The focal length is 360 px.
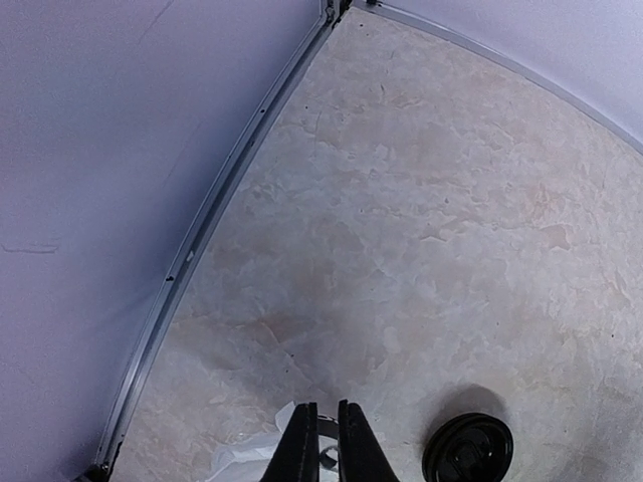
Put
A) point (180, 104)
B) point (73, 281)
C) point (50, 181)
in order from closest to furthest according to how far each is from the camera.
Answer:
point (50, 181), point (73, 281), point (180, 104)

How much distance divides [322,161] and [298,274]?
0.116 m

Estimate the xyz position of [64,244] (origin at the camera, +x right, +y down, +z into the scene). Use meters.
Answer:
(-0.184, 0.002, 0.207)

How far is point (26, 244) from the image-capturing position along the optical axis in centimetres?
17.1

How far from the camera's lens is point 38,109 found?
143mm

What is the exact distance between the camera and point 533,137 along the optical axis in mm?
354

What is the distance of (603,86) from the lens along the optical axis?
33.6 cm

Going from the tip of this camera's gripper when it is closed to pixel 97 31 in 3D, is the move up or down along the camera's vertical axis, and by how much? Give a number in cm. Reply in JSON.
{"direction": "up", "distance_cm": 17.4}

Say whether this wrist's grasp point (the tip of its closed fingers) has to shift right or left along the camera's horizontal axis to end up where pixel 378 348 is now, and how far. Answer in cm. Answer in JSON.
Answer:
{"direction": "right", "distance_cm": 5.0}

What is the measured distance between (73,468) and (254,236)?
361mm

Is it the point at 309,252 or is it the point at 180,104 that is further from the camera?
the point at 309,252

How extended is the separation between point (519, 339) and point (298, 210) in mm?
258

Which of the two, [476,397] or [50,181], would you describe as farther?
[476,397]

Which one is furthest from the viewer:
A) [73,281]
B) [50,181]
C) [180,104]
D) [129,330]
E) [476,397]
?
[129,330]

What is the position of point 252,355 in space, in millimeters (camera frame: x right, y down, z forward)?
(-65, 107, 315)

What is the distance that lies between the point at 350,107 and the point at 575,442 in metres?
0.455

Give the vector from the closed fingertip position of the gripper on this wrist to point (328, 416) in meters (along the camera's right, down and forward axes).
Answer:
(0.004, 0.111, 0.208)

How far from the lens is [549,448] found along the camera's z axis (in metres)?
0.283

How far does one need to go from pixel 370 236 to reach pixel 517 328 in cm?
17.8

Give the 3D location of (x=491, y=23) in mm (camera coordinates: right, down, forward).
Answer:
(214, -276, 356)

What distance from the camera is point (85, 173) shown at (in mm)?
202

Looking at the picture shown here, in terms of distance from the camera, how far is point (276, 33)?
1.160ft

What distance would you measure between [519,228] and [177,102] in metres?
0.350

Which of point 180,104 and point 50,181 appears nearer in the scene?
point 50,181

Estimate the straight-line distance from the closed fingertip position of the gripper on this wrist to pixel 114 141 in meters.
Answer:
0.228

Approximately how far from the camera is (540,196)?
339 mm

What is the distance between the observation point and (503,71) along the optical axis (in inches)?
14.69
